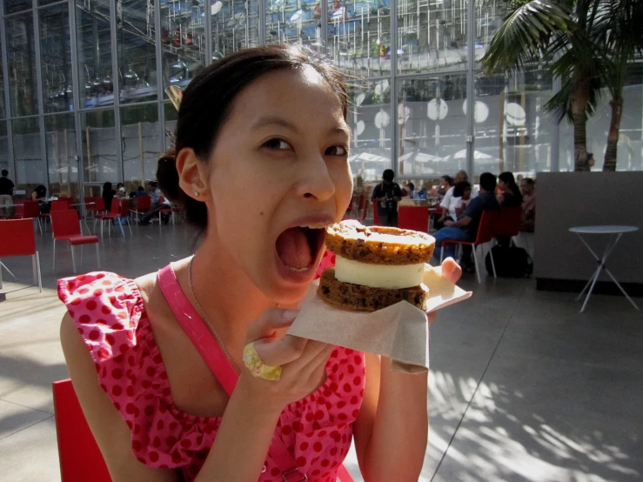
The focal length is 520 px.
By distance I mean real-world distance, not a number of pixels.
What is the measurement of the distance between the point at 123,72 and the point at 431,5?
11.7 m

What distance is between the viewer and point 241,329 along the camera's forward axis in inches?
53.6

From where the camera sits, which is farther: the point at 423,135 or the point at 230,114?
the point at 423,135

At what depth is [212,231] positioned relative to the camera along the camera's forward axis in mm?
1366

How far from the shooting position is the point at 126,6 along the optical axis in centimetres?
1941

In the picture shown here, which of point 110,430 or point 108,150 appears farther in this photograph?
point 108,150

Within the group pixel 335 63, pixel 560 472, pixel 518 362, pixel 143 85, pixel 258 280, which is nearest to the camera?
pixel 258 280

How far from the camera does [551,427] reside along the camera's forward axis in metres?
3.18

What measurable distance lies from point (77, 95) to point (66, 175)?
10.6ft

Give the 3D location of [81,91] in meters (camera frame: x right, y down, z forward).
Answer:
(-9.49, -5.90, 20.36)

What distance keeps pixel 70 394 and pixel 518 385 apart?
3.33 m

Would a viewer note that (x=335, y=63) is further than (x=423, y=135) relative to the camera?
No

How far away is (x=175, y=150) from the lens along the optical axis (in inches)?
55.0

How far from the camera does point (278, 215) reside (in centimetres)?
108

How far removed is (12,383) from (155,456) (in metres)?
3.50

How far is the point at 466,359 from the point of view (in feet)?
14.4

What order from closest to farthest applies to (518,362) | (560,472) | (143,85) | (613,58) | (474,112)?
(560,472)
(518,362)
(613,58)
(474,112)
(143,85)

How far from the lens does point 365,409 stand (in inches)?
57.9

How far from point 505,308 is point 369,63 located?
11.5 metres

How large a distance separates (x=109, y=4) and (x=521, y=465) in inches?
852

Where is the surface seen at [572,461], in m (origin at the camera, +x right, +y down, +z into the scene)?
(1.37, 1.20, 2.81)

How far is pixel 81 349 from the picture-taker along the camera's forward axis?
1.19 m

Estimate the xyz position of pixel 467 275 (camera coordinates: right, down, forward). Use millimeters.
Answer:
(2318, 545, 8172)
